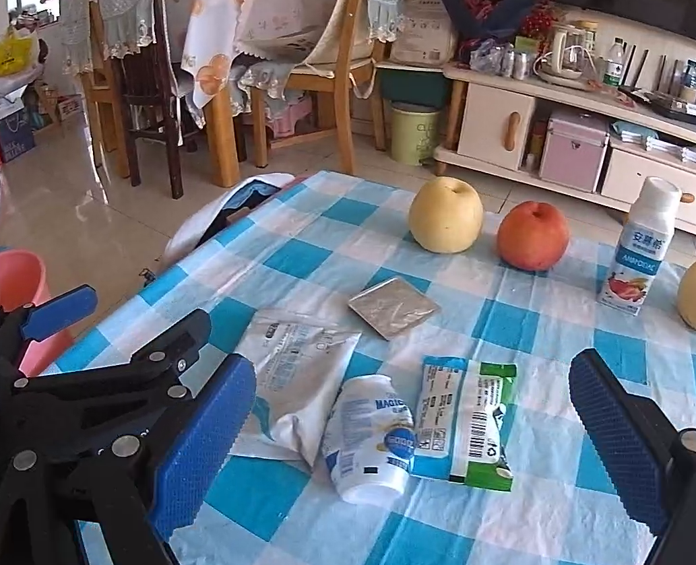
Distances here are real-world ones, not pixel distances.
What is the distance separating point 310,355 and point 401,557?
0.550 feet

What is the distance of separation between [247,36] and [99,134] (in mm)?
1139

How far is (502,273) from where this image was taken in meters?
0.414

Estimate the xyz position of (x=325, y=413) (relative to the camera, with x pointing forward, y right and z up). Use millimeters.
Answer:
(280, -17, -91)

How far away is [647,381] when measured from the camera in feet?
0.939

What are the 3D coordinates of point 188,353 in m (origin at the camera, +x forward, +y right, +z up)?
(0.173, -0.071, -0.032)

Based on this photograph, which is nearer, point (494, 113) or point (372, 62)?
point (494, 113)

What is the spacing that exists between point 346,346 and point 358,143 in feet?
5.604

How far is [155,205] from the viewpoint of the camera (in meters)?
1.506

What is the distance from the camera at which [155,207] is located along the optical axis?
1.487 meters

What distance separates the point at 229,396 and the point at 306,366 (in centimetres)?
21.3

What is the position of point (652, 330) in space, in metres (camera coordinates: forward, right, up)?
(0.330, 0.298, -0.056)

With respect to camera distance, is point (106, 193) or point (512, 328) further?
point (106, 193)

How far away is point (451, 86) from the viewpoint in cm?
142.2

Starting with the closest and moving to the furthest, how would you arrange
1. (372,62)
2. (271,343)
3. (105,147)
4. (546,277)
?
(271,343), (546,277), (372,62), (105,147)

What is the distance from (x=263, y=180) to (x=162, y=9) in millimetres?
1001

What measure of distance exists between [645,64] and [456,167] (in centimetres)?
91.6

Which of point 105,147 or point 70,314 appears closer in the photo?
point 70,314

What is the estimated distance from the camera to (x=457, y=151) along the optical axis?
1502 millimetres

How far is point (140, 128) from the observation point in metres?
1.561

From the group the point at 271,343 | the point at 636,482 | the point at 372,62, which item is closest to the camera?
the point at 636,482

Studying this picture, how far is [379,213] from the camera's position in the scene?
51.6 centimetres

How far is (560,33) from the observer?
106.5 centimetres
